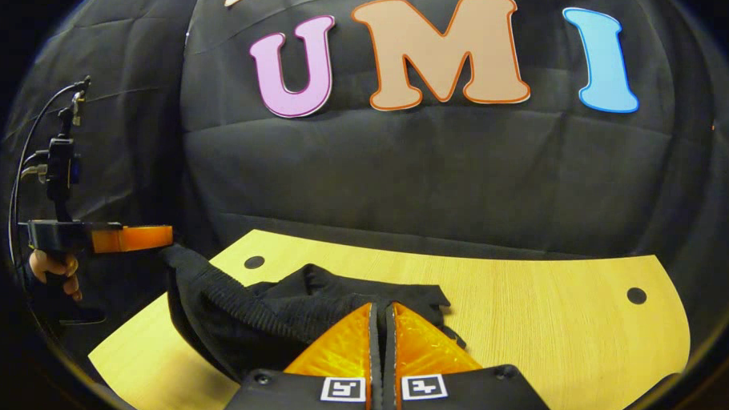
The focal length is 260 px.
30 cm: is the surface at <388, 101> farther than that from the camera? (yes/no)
yes
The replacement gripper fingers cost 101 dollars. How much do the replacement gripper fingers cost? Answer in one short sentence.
The replacement gripper fingers cost 101 dollars.
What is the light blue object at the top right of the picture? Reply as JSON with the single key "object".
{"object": "letter I"}
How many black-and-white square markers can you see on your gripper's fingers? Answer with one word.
Two
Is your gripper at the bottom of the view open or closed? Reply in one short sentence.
Your gripper is closed.
